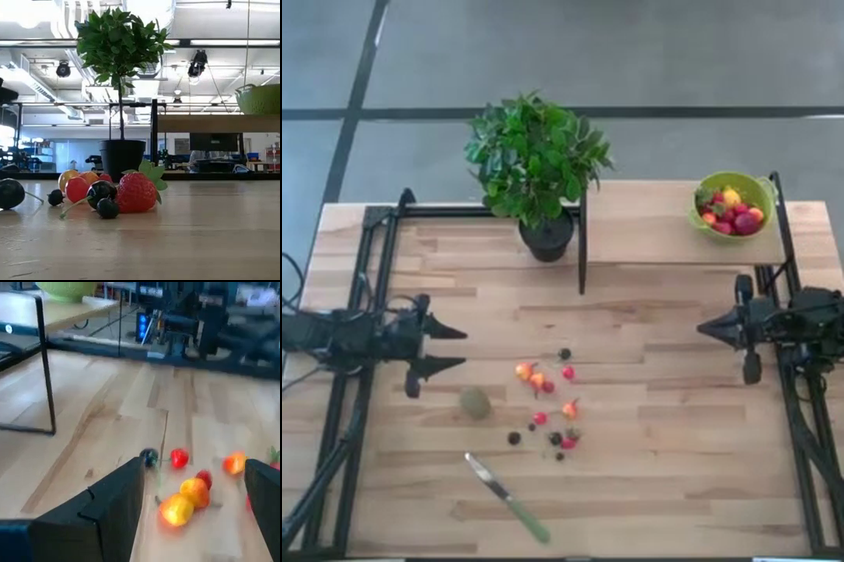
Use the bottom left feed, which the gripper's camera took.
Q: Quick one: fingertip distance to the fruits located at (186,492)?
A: Approximately 17 centimeters.
